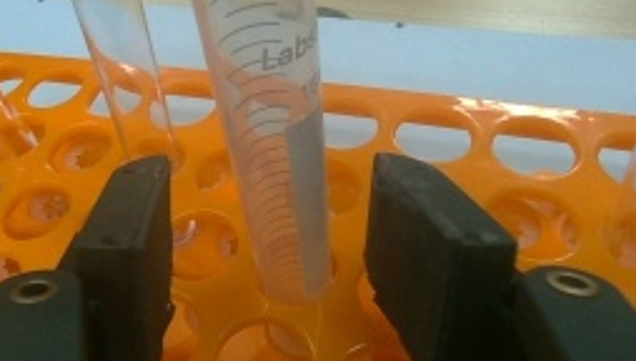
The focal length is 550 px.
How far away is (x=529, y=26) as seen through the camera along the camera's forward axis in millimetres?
288

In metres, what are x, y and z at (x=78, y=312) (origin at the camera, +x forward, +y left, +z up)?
(0.058, 0.027, -0.015)

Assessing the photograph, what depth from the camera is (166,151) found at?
0.14m

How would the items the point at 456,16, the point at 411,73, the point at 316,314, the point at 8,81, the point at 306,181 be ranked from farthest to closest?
the point at 456,16 → the point at 411,73 → the point at 8,81 → the point at 316,314 → the point at 306,181

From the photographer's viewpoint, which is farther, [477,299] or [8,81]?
[8,81]

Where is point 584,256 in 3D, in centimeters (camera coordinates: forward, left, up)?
(11.3, -5.1, -1.5)

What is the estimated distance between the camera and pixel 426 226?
8.0 centimetres

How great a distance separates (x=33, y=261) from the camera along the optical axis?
0.11 metres

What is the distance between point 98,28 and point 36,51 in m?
0.18

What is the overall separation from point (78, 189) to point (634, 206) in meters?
0.12

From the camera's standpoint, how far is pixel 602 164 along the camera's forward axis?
0.463 ft

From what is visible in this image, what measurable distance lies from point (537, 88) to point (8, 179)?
0.19m

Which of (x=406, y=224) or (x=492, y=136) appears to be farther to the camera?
(x=492, y=136)

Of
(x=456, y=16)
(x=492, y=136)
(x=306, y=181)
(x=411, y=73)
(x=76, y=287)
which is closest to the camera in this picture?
(x=76, y=287)

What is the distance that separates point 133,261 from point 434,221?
4.1 centimetres

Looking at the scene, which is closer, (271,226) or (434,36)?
(271,226)

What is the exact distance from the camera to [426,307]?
0.08 meters

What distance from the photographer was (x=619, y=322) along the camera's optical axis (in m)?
0.07

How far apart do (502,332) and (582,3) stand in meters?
0.27

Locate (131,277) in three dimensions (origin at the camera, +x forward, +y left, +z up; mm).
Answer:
(67, 24, -12)

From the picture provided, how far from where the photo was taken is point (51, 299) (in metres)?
0.06

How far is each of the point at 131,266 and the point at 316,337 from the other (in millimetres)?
48

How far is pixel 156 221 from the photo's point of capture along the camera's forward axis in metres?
0.08
